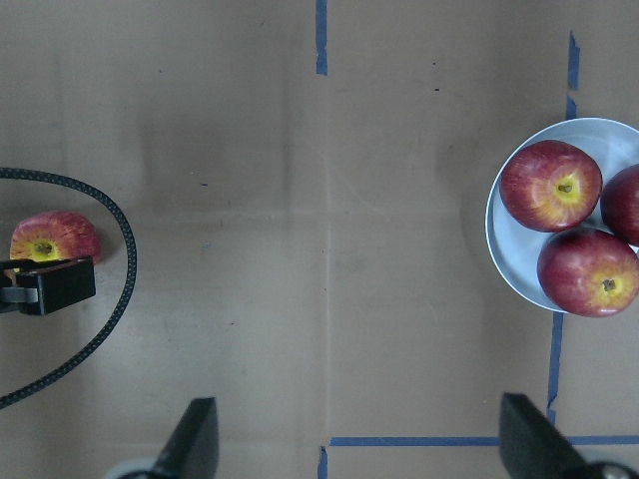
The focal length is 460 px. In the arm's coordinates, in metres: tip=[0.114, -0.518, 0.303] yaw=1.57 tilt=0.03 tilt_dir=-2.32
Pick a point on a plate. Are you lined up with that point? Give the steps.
Plate: pixel (609, 140)
Where the gripper would land: (340, 275)
Error right in the picture ≈ 0.255 m
Error up in the picture ≈ 0.126 m
Picture right, in the arm's axes = (cos(yaw), sin(yaw)) = (cos(1.57), sin(1.57)) = (0.001, 1.000)
Picture up, in the arm's axes = (-sin(yaw), cos(yaw)) = (-1.000, 0.001)
Move = error right * picture right + error up * picture up = 0.255 * (0.001, 1.000) + 0.126 * (-1.000, 0.001) = (-0.126, 0.255) m
New position = tip + move = (0.114, -0.518) + (-0.126, 0.255) = (-0.012, -0.263) m
Distance to move = sqrt((-0.126)^2 + 0.255^2) = 0.284 m
Lined up (within 0.02 m)? 0.284 >= 0.02, so no
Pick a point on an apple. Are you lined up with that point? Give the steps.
Apple: pixel (551, 182)
Where the gripper would land: (340, 275)
Error right in the picture ≈ 0.172 m
Error up in the picture ≈ 0.086 m
Picture right, in the arm's axes = (cos(yaw), sin(yaw)) = (cos(1.57), sin(1.57)) = (0.001, 1.000)
Picture up, in the arm's axes = (-sin(yaw), cos(yaw)) = (-1.000, 0.001)
Move = error right * picture right + error up * picture up = 0.172 * (0.001, 1.000) + 0.086 * (-1.000, 0.001) = (-0.086, 0.172) m
New position = tip + move = (0.114, -0.518) + (-0.086, 0.172) = (0.028, -0.346) m
Distance to move = sqrt((-0.086)^2 + 0.172^2) = 0.192 m
Lined up (within 0.02 m)? 0.192 >= 0.02, so no
